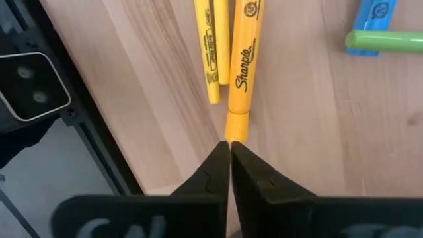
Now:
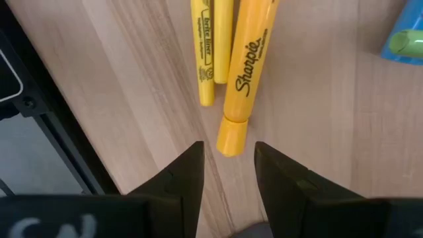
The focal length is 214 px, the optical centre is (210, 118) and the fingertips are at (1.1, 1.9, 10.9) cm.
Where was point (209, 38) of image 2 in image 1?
[212, 49]
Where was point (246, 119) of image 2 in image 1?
[247, 111]
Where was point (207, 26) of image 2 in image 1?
[210, 41]
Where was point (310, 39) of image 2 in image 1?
[290, 45]
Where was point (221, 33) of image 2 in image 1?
[221, 44]
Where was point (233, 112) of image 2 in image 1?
[236, 106]
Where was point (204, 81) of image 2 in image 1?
[211, 84]
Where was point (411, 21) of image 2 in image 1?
[362, 24]
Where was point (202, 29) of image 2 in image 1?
[207, 43]
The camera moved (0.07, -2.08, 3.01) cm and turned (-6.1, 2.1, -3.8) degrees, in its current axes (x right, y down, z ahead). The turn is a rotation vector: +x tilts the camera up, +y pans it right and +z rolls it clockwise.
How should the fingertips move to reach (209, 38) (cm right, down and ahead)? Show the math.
In image 1: (212, 49)
Lens distortion: small
Corrected for the turn = (212, 49) rotated by (6.1, -2.1, 3.8) degrees = (210, 23)
Shift in y = 23 − 38 = -15 px
Pixels from centre = 23 − 118 = -95 px
Depth = (focal length × move down − pixels from centre × move ahead) ÷ shift = (214 × (-2.08) − (-95) × 3.01) ÷ (-15) = (-445.12 − (-285.95)) ÷ (-15) = -159.17 ÷ (-15) = 10.6 cm
Right of the camera = (x − centre x) × depth ÷ focal length = (209 − 210) × 10.6 ÷ 214 = 0.0 cm
Down from the camera = (y − centre y) × depth ÷ focal length = (38 − 118) × 10.6 ÷ 214 = -4.0 cm
Offset = (right, down, depth) − fingertips = (0.0, -4.0, 10.6) − (1.1, 1.9, 10.9) = (-1.1, -5.9, -0.3) cm
Would the fingertips close on that exact spot? no
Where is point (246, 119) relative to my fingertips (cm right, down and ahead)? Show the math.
In image 1: (247, 111)
Lens distortion: small
Corrected for the turn = (247, 111) rotated by (6.1, -2.1, 3.8) degrees = (240, 90)
Shift in y = 90 − 119 = -29 px
Pixels from centre = 90 − 118 = -28 px
Depth = (focal length × move down − pixels from centre × move ahead) ÷ shift = (214 × (-2.08) − (-28) × 3.01) ÷ (-29) = (-445.12 − (-84.28)) ÷ (-29) = -360.84 ÷ (-29) = 12.4 cm
Right of the camera = (x − centre x) × depth ÷ focal length = (246 − 210) × 12.4 ÷ 214 = 2.1 cm
Down from the camera = (y − centre y) × depth ÷ focal length = (119 − 118) × 12.4 ÷ 214 = 0.1 cm
Offset = (right, down, depth) − fingertips = (2.1, 0.1, 12.4) − (1.1, 1.9, 10.9) = (1.0, -1.8, 1.5) cm
Would the fingertips close on that exact spot? no
